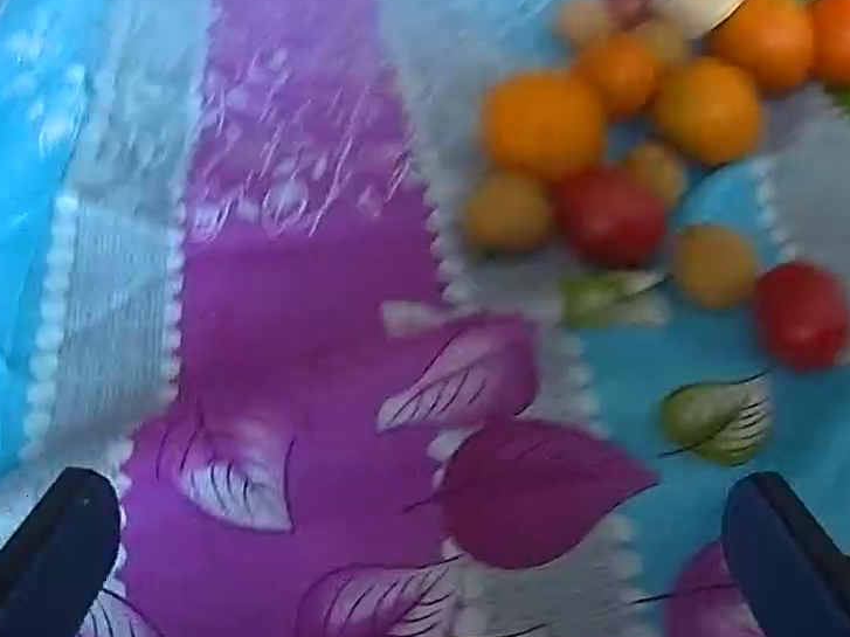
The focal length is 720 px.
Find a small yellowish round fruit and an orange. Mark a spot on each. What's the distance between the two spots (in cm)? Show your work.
Small yellowish round fruit: pixel (716, 268), depth ≈ 18.3 cm
Orange: pixel (540, 120), depth ≈ 20.0 cm
Offset in the image plane ≈ 6.2 cm
Depth offset = 20.0 − 18.3 = 1.7 cm
Straight-line distance = √(offset in the image plane² + depth offset²) = √(6.2² + 1.7²) = 6.4 cm
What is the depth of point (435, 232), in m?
0.209
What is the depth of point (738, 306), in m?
0.185
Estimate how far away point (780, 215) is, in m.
0.211
